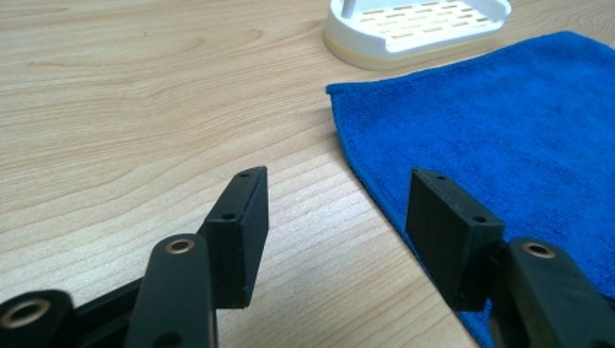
From where this photo was taken, how far away is the point at (496, 203)?
Answer: 16.5cm.
Distance of the point at (131, 254) relative to the point at (206, 132)?
Answer: 7.1cm.
Who is nearer to the camera, the point at (105, 45) or the point at (206, 132)?
Answer: The point at (206, 132).
Checking: how far is the point at (328, 205) from my camera right now?
Answer: 15.3cm.
Which is the closer of the two, the point at (325, 210) or the point at (95, 26)?
Answer: The point at (325, 210).
